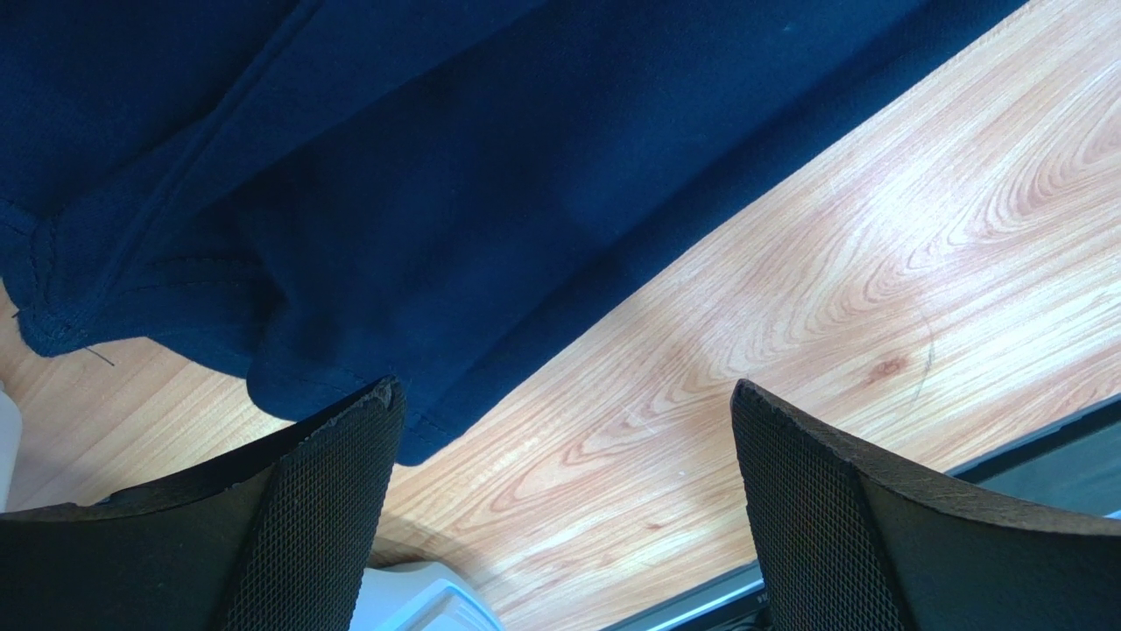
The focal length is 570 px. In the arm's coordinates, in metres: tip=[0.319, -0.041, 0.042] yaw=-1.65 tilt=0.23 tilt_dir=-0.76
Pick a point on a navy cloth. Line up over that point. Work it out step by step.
Navy cloth: at (344, 194)
Spot straight below the gripper: (552, 322)
Error right in the picture ≈ -0.049 m
Error up in the picture ≈ 0.047 m
Picture right, in the arm's axes = (cos(yaw), sin(yaw)) = (cos(-1.65), sin(-1.65)) = (-0.079, -0.997)
Picture up, in the arm's axes = (-sin(yaw), cos(yaw)) = (0.997, -0.079)
Move = error right * picture right + error up * picture up = -0.049 * (-0.079, -0.997) + 0.047 * (0.997, -0.079) = (0.051, 0.045) m
New position = tip + move = (0.319, -0.041) + (0.051, 0.045) = (0.370, 0.004) m
Length of the move = sqrt(0.051^2 + 0.045^2) = 0.068 m
Lined up before the move (within 0.02 m)? 0.068 >= 0.02, so no
